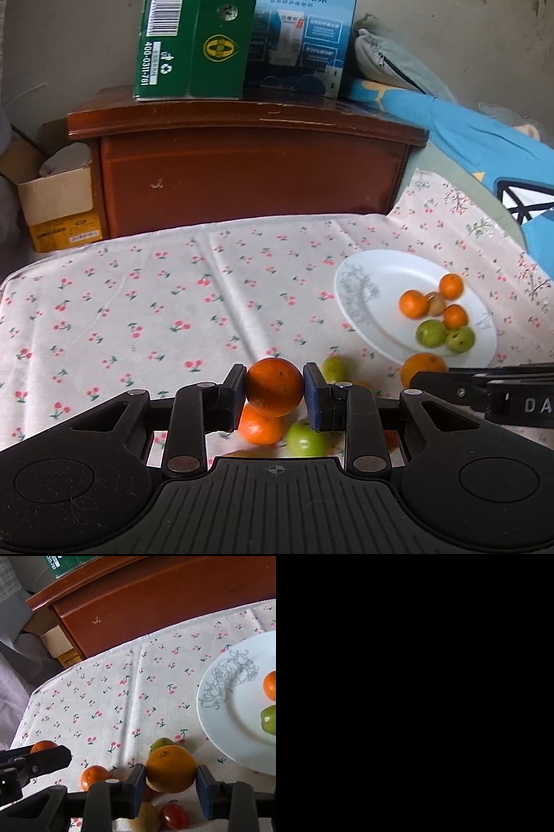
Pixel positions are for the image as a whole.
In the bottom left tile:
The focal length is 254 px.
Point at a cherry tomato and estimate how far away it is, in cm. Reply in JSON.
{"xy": [175, 817], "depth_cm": 18.6}
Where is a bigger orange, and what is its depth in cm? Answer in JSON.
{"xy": [170, 768], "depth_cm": 13.7}
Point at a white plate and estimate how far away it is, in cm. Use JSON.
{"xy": [227, 717], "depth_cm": 24.3}
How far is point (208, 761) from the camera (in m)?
0.229
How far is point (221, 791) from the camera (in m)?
0.098
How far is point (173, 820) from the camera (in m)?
0.186
